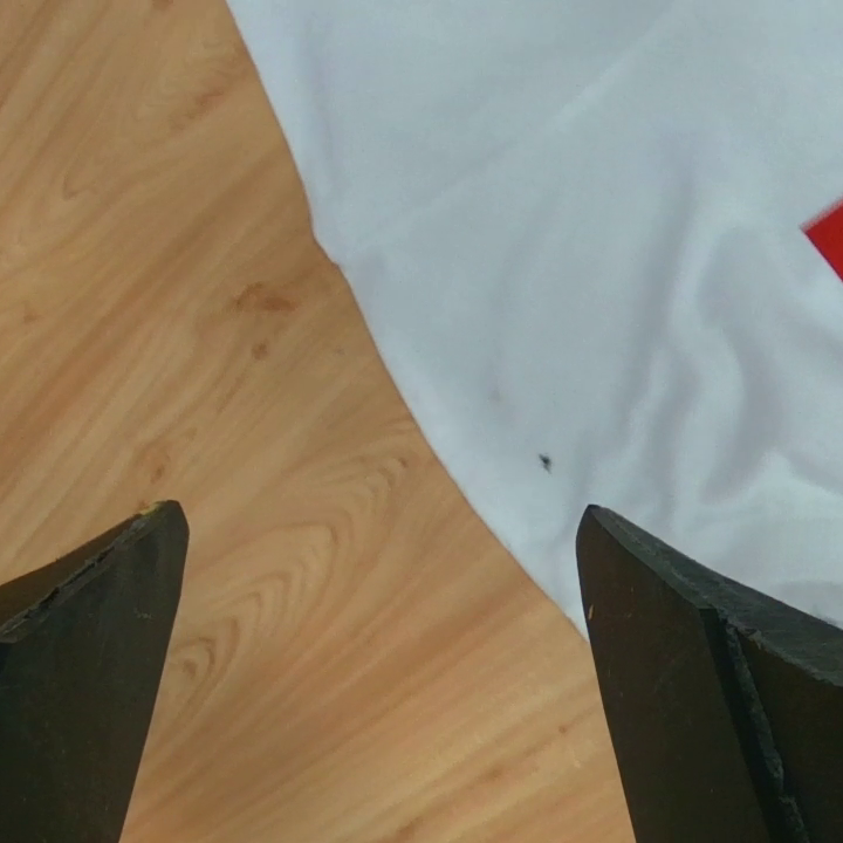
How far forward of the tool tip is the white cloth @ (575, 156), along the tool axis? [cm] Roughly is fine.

16

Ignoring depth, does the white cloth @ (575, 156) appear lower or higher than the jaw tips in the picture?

higher

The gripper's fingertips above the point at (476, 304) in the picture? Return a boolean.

false

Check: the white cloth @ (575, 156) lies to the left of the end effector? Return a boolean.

false

